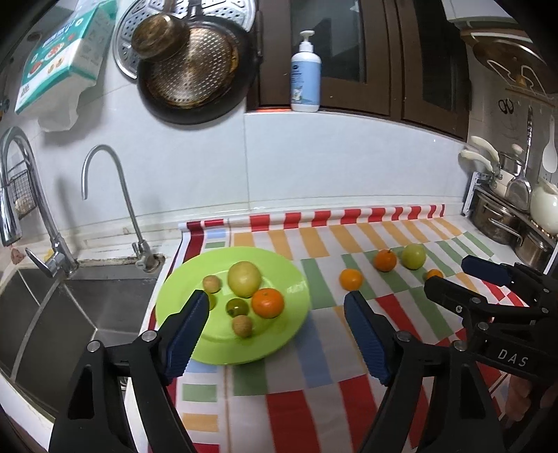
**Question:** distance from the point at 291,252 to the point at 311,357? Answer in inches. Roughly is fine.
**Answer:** 8

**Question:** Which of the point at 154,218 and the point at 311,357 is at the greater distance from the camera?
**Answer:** point at 154,218

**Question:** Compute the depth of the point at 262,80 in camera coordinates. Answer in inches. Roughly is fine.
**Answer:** 15

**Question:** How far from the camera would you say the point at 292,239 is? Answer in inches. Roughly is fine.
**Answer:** 17

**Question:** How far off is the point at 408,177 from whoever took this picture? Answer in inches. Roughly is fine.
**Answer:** 18

